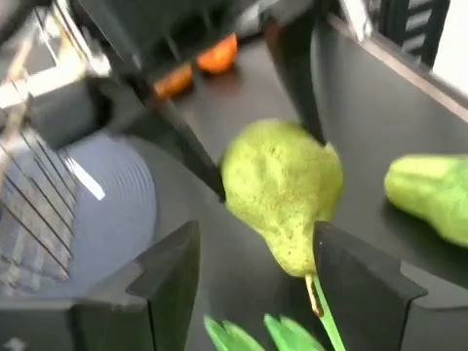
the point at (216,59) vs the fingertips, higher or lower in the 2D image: Higher.
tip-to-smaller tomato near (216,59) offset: 30 millimetres left, 61 millimetres up, 407 millimetres forward.
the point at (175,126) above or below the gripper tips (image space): Above.
